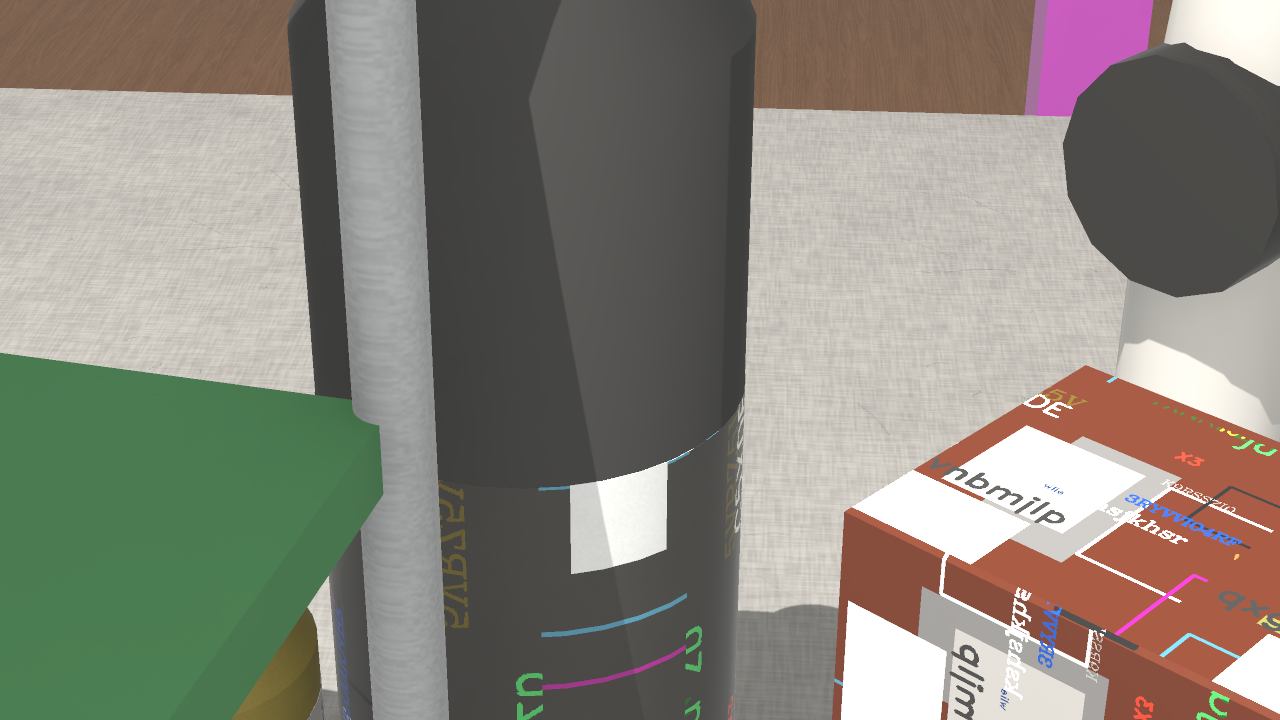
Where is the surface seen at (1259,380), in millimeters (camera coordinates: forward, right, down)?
(586, 168, 6)

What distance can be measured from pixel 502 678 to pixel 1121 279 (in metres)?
0.470

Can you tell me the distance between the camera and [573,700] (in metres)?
0.431

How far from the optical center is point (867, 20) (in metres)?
3.303

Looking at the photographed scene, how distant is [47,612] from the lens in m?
0.317

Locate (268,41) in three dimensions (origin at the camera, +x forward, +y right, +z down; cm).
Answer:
(321.0, -55.0, -47.2)

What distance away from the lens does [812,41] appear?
3221 mm

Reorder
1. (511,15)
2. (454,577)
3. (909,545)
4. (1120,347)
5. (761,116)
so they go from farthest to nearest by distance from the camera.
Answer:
(761,116), (1120,347), (454,577), (511,15), (909,545)

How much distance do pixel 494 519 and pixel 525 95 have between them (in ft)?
0.282

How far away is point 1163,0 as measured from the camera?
3.391 metres

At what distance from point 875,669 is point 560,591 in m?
0.104

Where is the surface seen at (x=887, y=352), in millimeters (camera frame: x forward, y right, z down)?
(783, 89, -3)

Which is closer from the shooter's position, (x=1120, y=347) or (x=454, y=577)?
(x=454, y=577)

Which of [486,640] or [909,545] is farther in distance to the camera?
[486,640]

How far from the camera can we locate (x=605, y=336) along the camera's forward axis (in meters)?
0.394

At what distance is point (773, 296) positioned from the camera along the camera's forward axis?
32.37 inches

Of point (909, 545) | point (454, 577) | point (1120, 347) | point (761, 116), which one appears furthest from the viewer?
point (761, 116)

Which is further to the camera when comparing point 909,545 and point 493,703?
point 493,703

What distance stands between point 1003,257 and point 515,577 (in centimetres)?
47.5

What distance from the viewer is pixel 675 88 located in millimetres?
379

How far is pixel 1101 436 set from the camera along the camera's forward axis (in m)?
0.338

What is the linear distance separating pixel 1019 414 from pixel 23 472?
0.161 meters

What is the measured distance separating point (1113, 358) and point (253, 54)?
8.307ft
